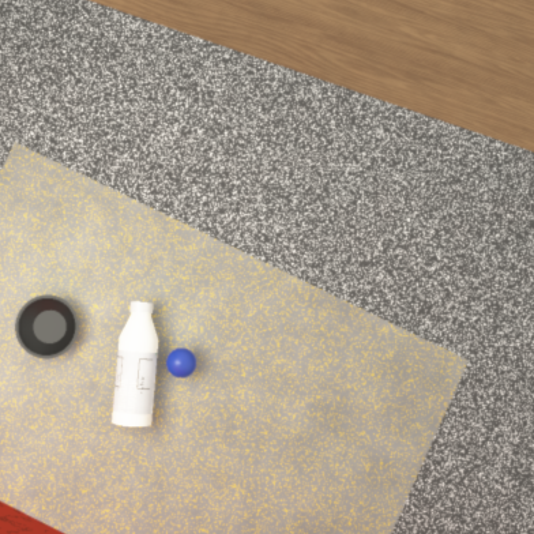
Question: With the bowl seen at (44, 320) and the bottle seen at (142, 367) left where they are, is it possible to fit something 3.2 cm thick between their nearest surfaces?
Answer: yes

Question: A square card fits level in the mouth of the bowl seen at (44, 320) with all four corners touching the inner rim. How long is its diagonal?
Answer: 7.6 cm

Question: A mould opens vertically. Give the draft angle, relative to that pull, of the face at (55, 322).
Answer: 89°

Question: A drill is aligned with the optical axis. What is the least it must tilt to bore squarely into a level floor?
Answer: 8°

